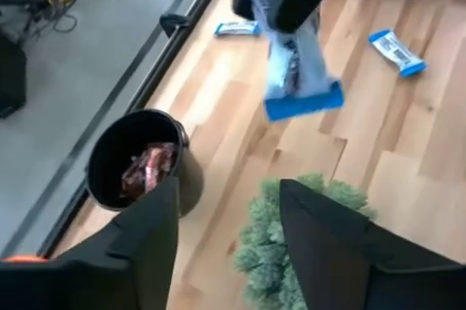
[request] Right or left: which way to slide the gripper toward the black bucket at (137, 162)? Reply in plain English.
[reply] My answer: left.
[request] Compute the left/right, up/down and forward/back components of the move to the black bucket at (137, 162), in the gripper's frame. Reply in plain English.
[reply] Shift 104 mm left, 151 mm down and 355 mm forward.
